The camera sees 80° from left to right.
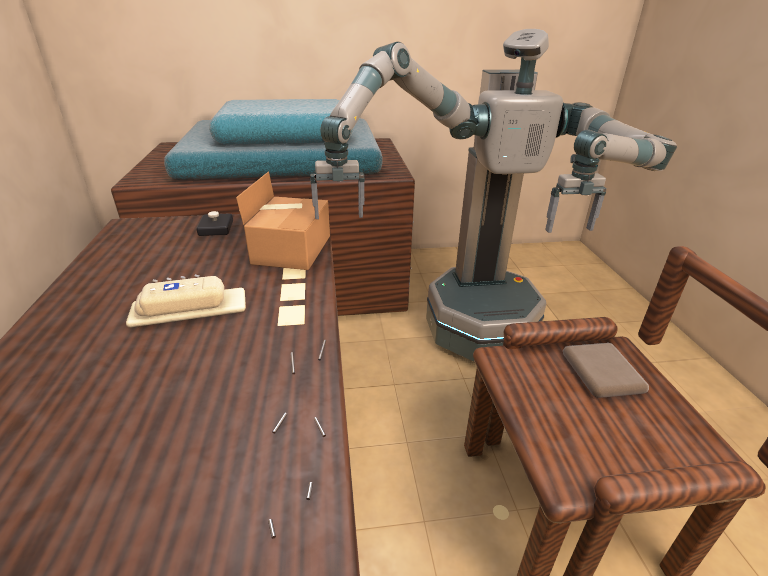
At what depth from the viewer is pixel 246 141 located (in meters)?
2.108

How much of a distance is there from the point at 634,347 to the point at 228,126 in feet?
6.189

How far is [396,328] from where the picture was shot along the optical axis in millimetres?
2455

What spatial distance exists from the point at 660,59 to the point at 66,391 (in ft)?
10.097

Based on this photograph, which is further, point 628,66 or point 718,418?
point 628,66

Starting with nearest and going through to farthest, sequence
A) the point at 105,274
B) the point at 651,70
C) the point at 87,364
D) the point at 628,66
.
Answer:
the point at 87,364 < the point at 105,274 < the point at 651,70 < the point at 628,66

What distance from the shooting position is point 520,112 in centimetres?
171.7

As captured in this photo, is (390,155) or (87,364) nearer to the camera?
(87,364)

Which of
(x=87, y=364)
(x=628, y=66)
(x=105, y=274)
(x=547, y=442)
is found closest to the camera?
(x=87, y=364)

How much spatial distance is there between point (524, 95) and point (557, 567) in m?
1.630

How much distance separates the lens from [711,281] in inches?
50.64

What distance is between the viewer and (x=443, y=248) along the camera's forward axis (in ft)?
10.732

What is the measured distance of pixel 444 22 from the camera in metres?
2.529

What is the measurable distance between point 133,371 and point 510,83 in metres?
1.698

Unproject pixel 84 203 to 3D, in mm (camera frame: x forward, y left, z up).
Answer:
(2697, 1779, 502)

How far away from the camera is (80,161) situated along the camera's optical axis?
2.653 meters

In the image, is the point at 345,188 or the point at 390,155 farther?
the point at 390,155

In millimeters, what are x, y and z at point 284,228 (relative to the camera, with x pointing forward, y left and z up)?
(1386, 304, 182)

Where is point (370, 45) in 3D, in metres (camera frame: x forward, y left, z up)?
(2.539, 0.075, 1.356)

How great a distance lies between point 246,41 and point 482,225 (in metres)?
1.615

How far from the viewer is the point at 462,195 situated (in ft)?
10.147

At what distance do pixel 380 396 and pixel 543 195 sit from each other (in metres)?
1.969

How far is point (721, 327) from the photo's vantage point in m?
2.223
